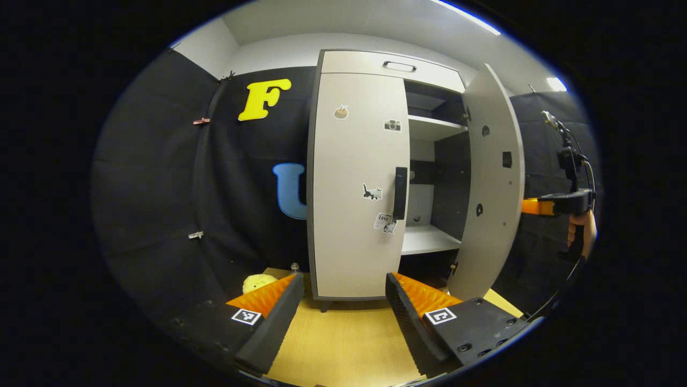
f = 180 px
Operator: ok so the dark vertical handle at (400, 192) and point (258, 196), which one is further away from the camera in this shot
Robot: Point (258, 196).
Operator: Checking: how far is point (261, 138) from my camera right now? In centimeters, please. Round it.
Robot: 76 cm.
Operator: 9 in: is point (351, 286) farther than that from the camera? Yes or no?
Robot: Yes.
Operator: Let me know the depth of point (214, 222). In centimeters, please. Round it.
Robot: 76 cm.
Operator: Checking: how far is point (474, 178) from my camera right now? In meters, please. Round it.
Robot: 0.43 m.
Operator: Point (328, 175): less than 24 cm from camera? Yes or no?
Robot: No.
